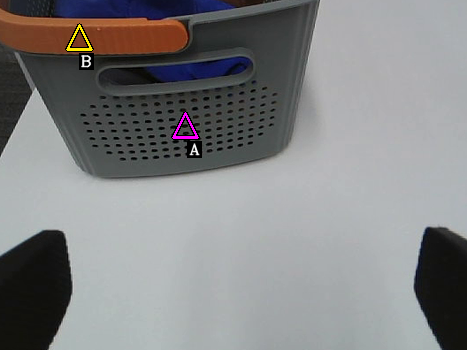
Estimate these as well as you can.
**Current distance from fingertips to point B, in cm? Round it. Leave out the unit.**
23

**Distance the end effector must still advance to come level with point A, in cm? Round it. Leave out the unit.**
27

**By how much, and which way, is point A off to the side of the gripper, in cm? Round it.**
left by 5

